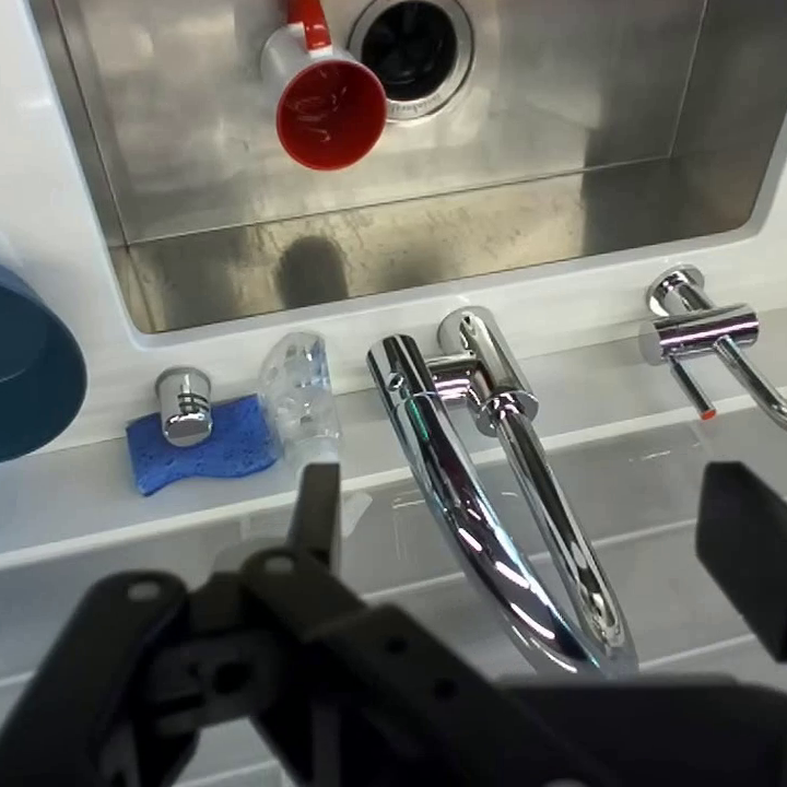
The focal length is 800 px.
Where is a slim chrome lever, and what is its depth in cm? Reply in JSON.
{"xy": [578, 643], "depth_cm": 50.8}
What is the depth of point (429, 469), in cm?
59.0
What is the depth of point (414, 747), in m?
0.08
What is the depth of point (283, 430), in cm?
64.6
